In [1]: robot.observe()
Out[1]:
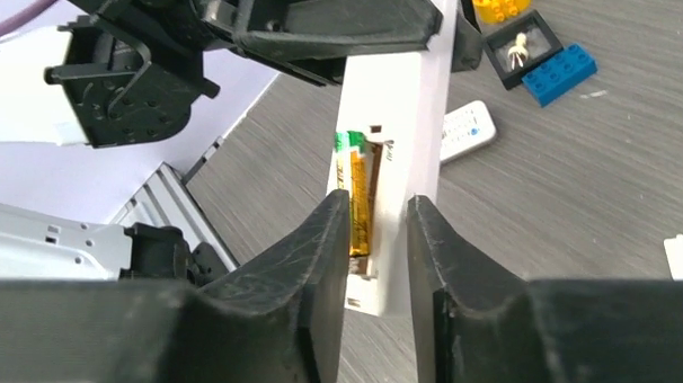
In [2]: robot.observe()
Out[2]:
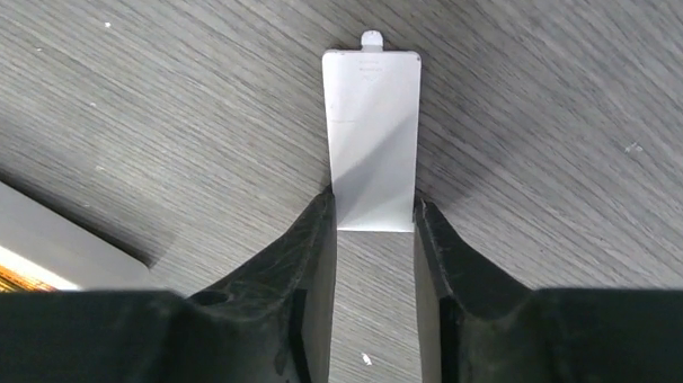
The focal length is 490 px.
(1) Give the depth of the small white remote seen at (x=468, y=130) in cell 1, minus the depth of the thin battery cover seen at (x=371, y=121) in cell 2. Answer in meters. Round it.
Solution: 0.36 metres
